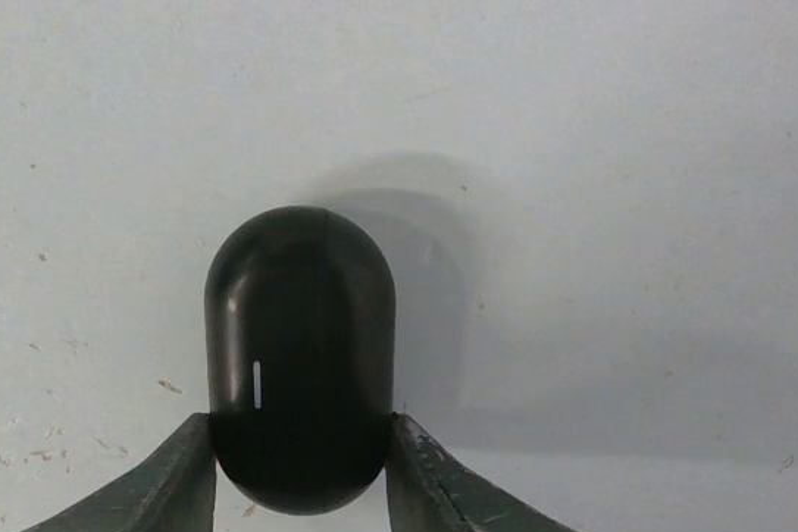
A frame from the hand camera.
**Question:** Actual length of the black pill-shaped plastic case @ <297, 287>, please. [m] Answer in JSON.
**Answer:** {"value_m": 0.064}

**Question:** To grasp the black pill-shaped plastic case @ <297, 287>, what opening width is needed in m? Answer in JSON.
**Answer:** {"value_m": 0.038}

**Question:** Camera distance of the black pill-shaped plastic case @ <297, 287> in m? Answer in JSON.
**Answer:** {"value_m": 0.122}

